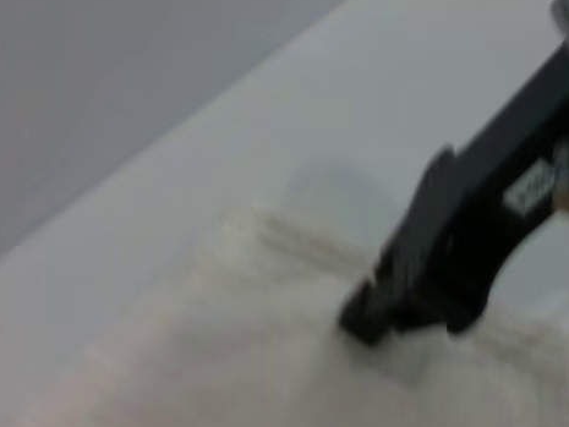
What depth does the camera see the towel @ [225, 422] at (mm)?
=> From the lens, the towel @ [225, 422] is about 293 mm away.
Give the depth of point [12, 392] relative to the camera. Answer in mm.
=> From the lens, point [12, 392] is about 313 mm away.
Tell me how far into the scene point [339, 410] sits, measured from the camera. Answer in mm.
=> In this image, the depth of point [339, 410] is roughly 294 mm.
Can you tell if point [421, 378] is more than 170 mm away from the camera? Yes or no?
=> yes
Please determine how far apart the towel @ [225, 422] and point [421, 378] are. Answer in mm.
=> Measured in 3D, the distance from the towel @ [225, 422] to point [421, 378] is 80 mm.
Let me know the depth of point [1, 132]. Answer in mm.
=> In camera coordinates, point [1, 132] has a depth of 349 mm.
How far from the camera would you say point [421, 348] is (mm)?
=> The image puts point [421, 348] at a depth of 314 mm.
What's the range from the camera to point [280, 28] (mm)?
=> The distance between the camera and point [280, 28] comes out to 500 mm.
